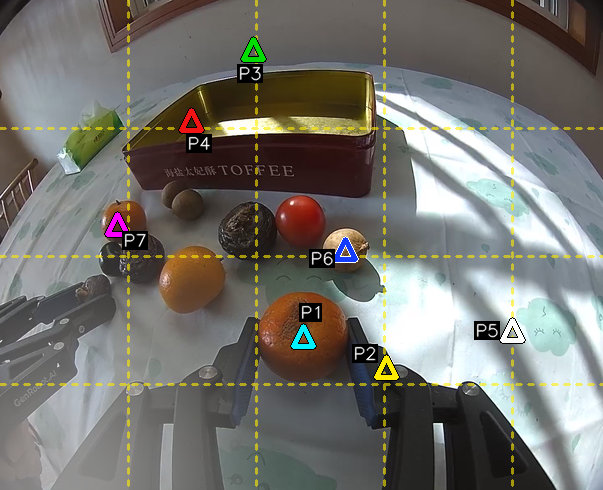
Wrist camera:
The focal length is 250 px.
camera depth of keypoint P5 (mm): 107
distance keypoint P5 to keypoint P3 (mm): 759
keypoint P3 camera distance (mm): 520
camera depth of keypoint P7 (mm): 160
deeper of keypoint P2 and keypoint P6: keypoint P6
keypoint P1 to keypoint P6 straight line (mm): 55
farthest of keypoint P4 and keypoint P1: keypoint P4
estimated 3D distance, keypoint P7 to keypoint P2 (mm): 203
